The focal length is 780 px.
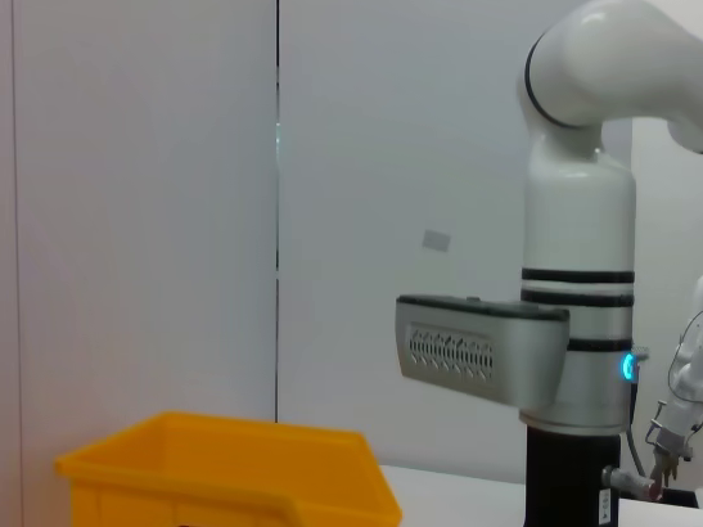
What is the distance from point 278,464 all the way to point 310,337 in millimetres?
319

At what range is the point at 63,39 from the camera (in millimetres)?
611

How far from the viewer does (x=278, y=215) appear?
3.101 ft

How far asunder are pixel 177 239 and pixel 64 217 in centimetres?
15.3

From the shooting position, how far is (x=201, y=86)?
2.588 feet

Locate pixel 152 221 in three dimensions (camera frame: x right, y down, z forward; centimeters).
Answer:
(-18.4, -3.9, 72.2)

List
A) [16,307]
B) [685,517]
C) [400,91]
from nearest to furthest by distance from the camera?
[16,307], [685,517], [400,91]

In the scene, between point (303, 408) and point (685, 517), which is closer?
point (685, 517)

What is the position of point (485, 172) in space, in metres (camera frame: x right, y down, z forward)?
(0.147, -0.100, 0.861)

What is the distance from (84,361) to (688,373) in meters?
1.676

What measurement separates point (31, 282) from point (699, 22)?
2299 millimetres

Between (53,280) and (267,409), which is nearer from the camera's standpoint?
(53,280)

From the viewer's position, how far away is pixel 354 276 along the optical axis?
91.9 cm

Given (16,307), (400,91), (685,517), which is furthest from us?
(400,91)

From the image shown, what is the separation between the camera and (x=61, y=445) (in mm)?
626

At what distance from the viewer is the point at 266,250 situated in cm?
92.9

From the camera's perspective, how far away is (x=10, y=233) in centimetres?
57.0

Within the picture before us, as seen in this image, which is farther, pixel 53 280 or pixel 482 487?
pixel 482 487

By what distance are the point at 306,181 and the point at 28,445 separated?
45.2cm

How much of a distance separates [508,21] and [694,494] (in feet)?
6.812

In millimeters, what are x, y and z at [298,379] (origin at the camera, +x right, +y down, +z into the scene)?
(-64, 142, 954)

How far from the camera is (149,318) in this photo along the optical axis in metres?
0.723

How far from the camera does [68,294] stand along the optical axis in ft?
2.052
